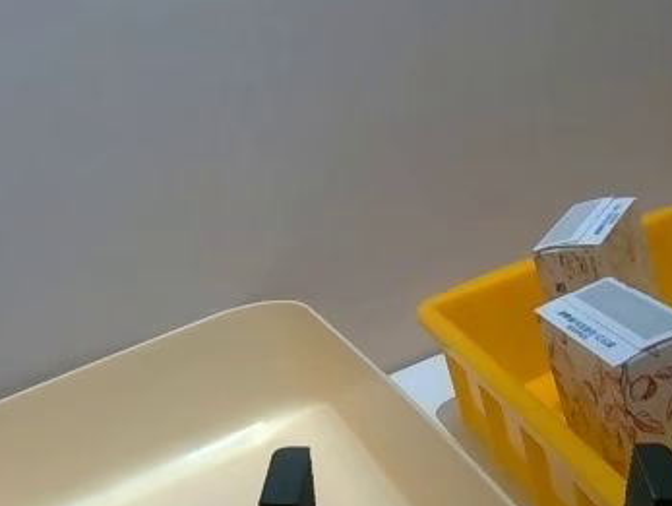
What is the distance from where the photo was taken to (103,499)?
0.456 meters

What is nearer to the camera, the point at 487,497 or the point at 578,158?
the point at 487,497

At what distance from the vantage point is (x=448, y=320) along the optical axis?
383 mm

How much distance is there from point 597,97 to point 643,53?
0.147 feet

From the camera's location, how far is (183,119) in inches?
17.54

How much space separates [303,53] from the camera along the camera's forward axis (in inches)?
17.79

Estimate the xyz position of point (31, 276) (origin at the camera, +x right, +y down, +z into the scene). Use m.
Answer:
(-0.166, 0.014, 0.448)

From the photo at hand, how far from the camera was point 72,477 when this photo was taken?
0.459m

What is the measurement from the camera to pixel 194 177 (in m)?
0.455

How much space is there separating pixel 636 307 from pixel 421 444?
0.330 ft

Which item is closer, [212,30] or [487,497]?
[487,497]

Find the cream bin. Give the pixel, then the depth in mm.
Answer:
(138,479), 462 mm

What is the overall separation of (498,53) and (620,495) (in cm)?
32.6

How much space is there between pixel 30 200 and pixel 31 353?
3.46 inches

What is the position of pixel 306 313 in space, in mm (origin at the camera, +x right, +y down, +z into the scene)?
(-16, 35, 440)

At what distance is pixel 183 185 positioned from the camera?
45.4 cm

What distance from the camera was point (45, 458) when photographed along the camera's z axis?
1.490ft

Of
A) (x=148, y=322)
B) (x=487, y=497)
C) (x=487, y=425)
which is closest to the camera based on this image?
(x=487, y=497)
